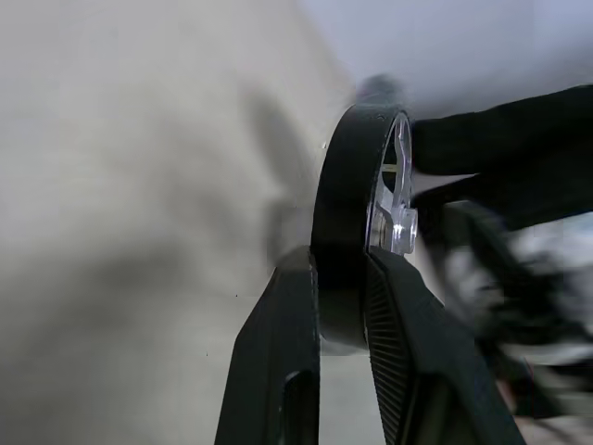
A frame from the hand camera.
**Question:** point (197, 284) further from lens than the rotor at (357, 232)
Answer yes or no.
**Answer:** yes

